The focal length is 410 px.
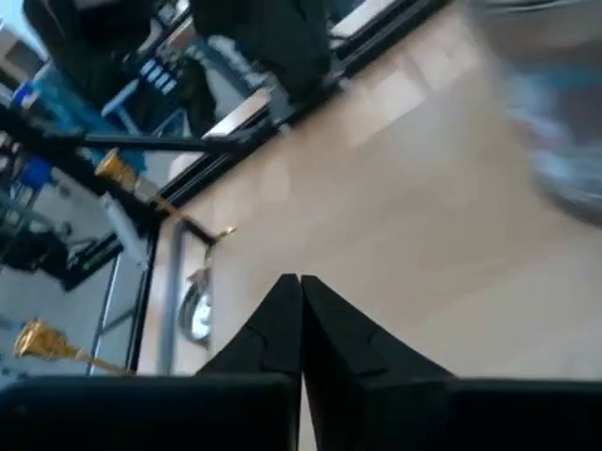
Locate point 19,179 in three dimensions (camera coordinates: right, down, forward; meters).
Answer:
(-2.823, -0.459, 3.808)

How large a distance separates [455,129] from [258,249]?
4.94 inches

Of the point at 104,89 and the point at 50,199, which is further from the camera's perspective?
the point at 50,199

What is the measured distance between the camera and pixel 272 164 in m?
0.587

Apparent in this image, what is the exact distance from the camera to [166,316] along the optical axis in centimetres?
54.4

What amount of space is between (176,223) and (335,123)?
0.319 m

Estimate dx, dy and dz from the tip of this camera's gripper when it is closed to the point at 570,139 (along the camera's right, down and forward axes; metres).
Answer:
(0.073, -0.042, 0.008)

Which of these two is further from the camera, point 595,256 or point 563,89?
point 595,256

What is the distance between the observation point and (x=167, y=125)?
2.328m

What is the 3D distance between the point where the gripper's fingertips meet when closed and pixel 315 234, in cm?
11.5

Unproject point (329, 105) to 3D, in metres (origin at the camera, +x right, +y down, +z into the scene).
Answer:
(0.038, -0.170, 0.580)

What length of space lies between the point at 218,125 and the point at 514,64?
0.732 m

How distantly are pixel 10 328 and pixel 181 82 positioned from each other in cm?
260.5

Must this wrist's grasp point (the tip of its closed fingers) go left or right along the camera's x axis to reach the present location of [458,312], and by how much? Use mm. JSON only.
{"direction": "right", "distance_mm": 56}

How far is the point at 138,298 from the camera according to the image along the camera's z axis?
0.612 m

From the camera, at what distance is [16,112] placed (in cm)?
55.3

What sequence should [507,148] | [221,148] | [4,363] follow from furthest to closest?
[4,363]
[221,148]
[507,148]

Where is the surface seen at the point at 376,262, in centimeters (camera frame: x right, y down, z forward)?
(3.4, 1.7, 18.8)

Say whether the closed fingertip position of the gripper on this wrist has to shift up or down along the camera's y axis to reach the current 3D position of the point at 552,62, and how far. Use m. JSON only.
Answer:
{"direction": "up", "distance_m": 0.056}

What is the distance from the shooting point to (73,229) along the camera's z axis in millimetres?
3718

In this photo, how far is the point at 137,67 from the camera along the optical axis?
1.802 meters

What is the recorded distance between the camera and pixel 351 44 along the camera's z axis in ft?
1.975

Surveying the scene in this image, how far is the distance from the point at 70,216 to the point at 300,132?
405.9 centimetres

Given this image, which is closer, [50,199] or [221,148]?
[221,148]

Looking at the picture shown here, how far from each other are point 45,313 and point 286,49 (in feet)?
10.801

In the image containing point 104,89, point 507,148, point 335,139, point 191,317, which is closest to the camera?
point 507,148

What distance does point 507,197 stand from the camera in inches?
6.54
